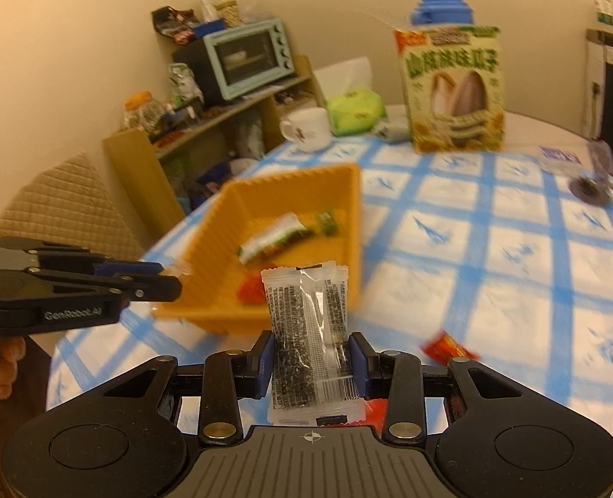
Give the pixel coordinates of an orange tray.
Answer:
(347, 191)

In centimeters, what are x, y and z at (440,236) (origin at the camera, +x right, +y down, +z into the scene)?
(17.1, -1.7, 38.0)

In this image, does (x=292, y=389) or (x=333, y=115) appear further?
(x=333, y=115)

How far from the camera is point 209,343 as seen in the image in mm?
336

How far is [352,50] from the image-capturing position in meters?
1.17

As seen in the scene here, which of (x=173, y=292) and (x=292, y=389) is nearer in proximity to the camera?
(x=292, y=389)

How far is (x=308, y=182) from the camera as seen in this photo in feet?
1.51

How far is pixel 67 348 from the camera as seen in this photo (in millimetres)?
382

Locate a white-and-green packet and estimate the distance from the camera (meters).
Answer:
(276,234), 0.419 meters

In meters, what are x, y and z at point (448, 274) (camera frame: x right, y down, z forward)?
(0.159, 0.027, 0.330)

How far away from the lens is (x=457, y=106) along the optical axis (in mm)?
481

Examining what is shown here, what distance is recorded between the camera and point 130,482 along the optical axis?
0.04 metres

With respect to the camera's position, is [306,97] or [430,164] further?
[306,97]

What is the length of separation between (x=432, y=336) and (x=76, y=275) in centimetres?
28.9

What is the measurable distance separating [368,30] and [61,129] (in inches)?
49.93

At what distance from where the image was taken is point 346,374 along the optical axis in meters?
0.13

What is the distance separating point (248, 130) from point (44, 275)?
1.32 metres

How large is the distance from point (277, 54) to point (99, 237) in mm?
1079

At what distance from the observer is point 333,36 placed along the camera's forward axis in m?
1.16
